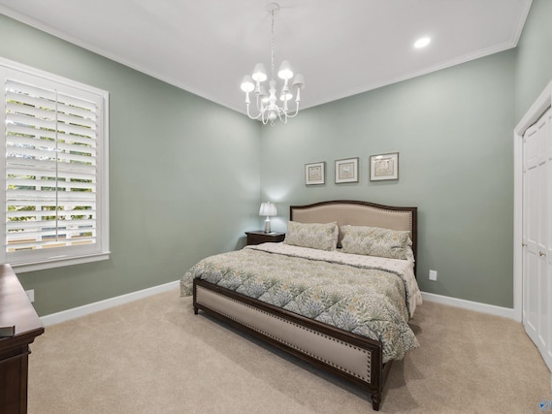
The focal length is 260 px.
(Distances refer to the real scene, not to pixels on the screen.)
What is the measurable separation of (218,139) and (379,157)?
2.52 metres

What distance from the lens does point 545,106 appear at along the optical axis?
1.92 meters

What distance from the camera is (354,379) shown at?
1.66 m

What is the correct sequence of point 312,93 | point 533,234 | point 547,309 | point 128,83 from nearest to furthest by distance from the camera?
point 547,309 → point 533,234 → point 128,83 → point 312,93

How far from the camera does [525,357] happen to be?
2.10m

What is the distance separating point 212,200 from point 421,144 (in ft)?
10.1

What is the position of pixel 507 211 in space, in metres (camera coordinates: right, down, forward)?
(2.48, 0.05, 2.82)

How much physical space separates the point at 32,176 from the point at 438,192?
4.40m

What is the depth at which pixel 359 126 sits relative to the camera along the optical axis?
3829mm

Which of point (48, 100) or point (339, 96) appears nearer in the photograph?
point (48, 100)

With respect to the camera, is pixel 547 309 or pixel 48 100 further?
pixel 48 100

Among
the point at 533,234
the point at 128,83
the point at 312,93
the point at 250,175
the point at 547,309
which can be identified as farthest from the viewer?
the point at 250,175

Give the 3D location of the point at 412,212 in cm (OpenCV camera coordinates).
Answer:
(173, 8, 330)

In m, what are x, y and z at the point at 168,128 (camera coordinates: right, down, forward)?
(-1.49, -1.08, 3.48)

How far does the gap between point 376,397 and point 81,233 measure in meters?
3.03

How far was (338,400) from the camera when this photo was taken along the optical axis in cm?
164

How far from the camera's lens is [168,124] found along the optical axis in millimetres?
3484

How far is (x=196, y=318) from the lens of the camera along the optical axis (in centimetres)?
272

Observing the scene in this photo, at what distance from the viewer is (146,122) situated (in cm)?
325

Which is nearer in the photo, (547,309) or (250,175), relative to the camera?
(547,309)

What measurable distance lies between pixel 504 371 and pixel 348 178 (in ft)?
8.68

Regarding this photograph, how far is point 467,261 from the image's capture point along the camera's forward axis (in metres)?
3.05

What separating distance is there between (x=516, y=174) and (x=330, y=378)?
2745 mm
